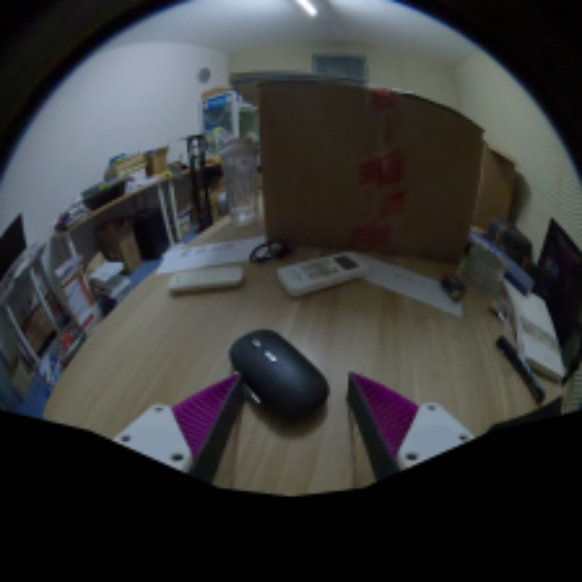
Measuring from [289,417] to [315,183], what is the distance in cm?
32.7

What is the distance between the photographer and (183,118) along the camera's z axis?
84.56 inches

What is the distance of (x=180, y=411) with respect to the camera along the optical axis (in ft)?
0.312

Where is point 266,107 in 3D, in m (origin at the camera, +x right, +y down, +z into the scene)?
(-0.039, -0.286, 0.267)

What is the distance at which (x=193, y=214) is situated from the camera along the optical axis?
2.479 m

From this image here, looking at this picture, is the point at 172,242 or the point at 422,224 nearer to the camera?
the point at 422,224

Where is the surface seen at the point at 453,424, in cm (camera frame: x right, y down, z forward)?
(7.4, 6.1, 6.8)

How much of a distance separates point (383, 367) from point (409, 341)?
0.053 metres

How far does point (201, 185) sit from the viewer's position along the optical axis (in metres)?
2.227

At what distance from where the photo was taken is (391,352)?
0.728 feet

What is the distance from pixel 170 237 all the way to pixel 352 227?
2.219 m

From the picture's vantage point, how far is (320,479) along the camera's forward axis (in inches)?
4.86

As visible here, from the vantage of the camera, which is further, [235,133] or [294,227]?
[235,133]

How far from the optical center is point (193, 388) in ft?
0.621

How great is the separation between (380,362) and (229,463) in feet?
0.565

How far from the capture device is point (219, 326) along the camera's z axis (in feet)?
0.847

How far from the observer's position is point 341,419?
16.7cm

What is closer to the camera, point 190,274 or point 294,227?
point 190,274

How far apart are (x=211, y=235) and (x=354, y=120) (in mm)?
376

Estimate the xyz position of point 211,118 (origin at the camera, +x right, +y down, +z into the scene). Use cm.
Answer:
(-117.3, -253.7, 245.3)

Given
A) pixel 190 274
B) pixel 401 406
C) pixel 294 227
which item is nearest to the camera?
pixel 401 406

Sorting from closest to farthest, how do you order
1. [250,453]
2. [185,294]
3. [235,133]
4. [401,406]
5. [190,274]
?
[401,406] < [250,453] < [185,294] < [190,274] < [235,133]

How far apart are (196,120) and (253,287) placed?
3.518 metres
